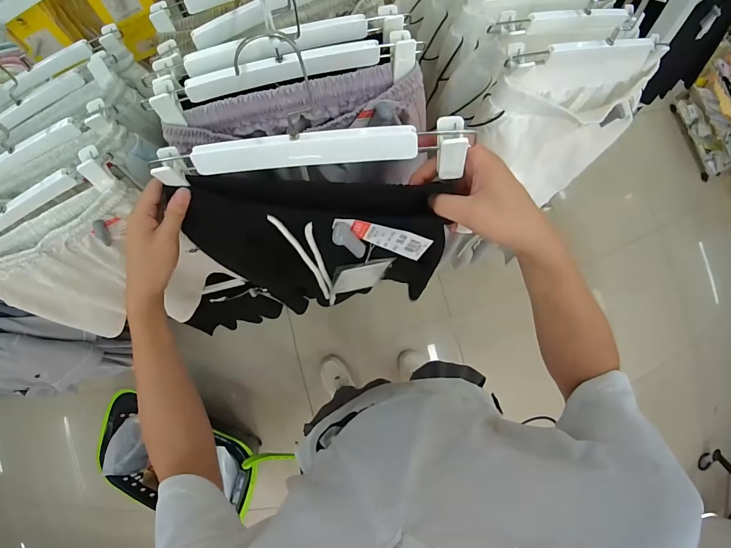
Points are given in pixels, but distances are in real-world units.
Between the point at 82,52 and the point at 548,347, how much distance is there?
675 mm

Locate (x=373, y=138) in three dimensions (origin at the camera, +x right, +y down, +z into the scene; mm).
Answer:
(8, -107, 302)

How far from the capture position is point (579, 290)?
13.61 inches

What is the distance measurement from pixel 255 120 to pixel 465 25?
29.2 cm

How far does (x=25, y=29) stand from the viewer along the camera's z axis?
346mm

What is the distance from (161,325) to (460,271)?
1.166 metres

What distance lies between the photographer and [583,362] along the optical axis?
15.13 inches

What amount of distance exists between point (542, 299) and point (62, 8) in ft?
2.650

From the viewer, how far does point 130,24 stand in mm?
464

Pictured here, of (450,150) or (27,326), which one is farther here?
(27,326)

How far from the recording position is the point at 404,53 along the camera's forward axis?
0.354 m

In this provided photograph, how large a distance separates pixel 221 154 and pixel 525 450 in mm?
377

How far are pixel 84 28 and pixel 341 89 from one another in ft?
1.743

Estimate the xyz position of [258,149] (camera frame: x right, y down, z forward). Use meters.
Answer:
(-0.088, -0.102, 0.306)

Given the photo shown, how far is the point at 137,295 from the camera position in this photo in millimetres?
344

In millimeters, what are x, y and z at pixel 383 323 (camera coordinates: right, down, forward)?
(72, 190, 1533)

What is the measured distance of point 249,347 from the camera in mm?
1488

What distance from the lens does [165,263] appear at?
356 mm

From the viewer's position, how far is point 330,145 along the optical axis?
1.001 ft
